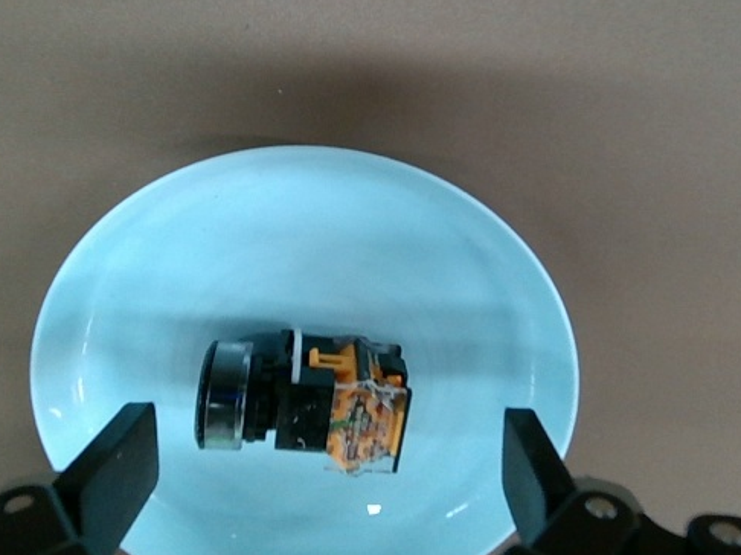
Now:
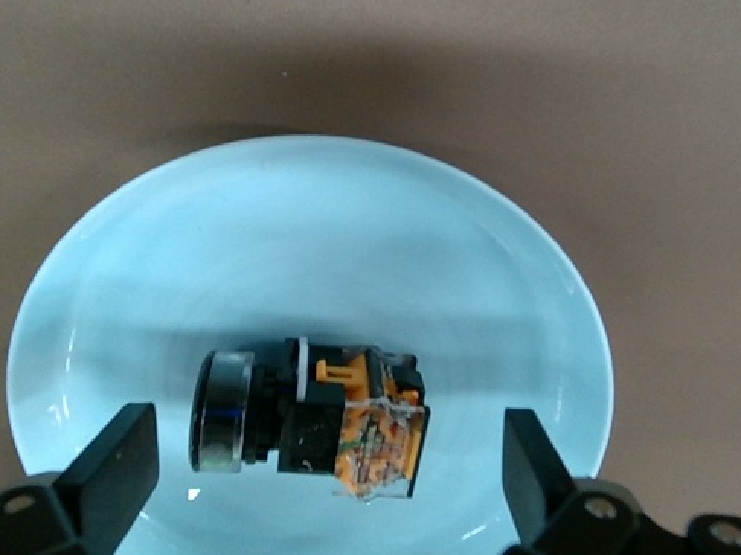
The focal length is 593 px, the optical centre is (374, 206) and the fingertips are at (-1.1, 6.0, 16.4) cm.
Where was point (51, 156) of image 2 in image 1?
[70, 166]
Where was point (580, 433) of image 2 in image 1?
[550, 413]
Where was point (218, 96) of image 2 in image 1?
[220, 111]
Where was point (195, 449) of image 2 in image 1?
[201, 427]
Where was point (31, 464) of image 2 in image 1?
[50, 445]
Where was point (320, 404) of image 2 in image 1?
[313, 386]
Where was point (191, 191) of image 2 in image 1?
[196, 196]
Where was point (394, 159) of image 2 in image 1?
[378, 167]
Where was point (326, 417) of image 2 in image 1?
[318, 398]
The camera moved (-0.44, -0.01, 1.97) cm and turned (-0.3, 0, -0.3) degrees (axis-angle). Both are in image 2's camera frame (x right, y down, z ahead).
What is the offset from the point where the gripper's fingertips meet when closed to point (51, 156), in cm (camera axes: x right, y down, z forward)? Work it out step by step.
Same point in image 1: (70, 166)
Lens distortion: small
With the camera's turn undone = (70, 166) rotated by (0.3, 0, 0.3) degrees = (70, 161)
Shift in x = 70 − 51 = 19 px
Pixels from centre = 70 − 374 = -304 px
Depth = (focal length × move right − pixels from centre × move ahead) ÷ shift = (593 × (-0.44) − (-304) × 1.97) ÷ 19 = (-260.92 − (-598.88)) ÷ 19 = 337.96 ÷ 19 = 17.8 cm
Right of the camera = (x − centre x) × depth ÷ focal length = (51 − 374) × 17.8 ÷ 593 = -9.7 cm
Down from the camera = (y − centre y) × depth ÷ focal length = (156 − 206) × 17.8 ÷ 593 = -1.5 cm
From the fingertips = (right, down, depth) − fingertips = (-9.7, -1.5, 17.8) − (-1.1, 6.0, 16.4) = (-8.6, -7.5, 1.4) cm
Would the fingertips close on that exact spot? no
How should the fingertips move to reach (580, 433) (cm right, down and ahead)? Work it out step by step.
Same point in image 1: (550, 413)
Lens distortion: small
With the camera's turn undone = (550, 413) rotated by (0.3, 0, 0.3) degrees = (549, 410)
Shift in x = 549 − 580 = -31 px
Pixels from centre = 549 − 374 = 175 px
Depth = (focal length × move right − pixels from centre × move ahead) ÷ shift = (593 × (-0.44) − 175 × 1.97) ÷ (-31) = (-260.92 − 344.75) ÷ (-31) = -605.67 ÷ (-31) = 19.5 cm
Right of the camera = (x − centre x) × depth ÷ focal length = (580 − 374) × 19.5 ÷ 593 = 6.8 cm
Down from the camera = (y − centre y) × depth ÷ focal length = (433 − 206) × 19.5 ÷ 593 = 7.5 cm
From the fingertips = (right, down, depth) − fingertips = (6.8, 7.5, 19.5) − (-1.1, 6.0, 16.4) = (7.9, 1.5, 3.1) cm
Would the fingertips close on that exact spot? no
